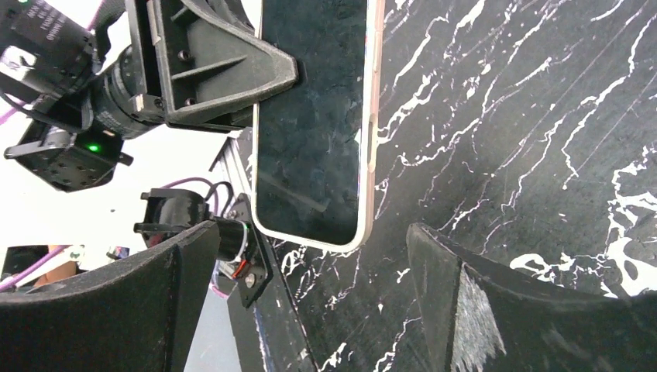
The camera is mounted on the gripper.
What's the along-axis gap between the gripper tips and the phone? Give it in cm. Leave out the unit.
5.0
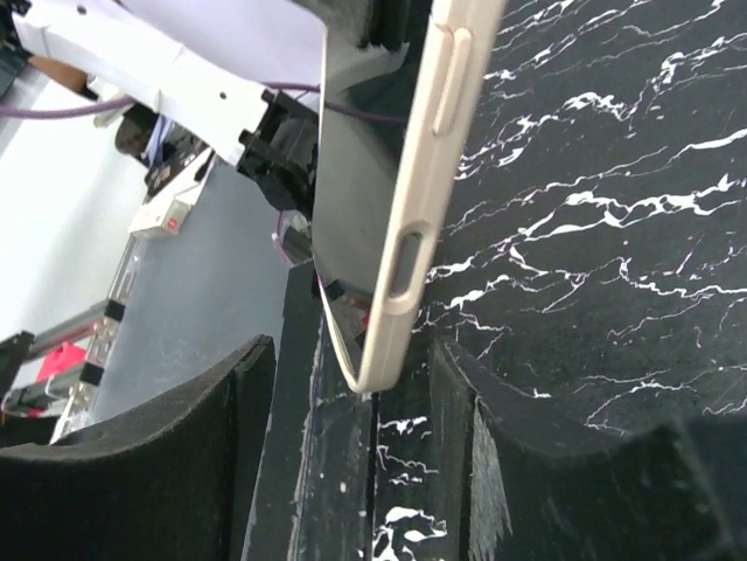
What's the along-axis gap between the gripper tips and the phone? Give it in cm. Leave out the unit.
0.7
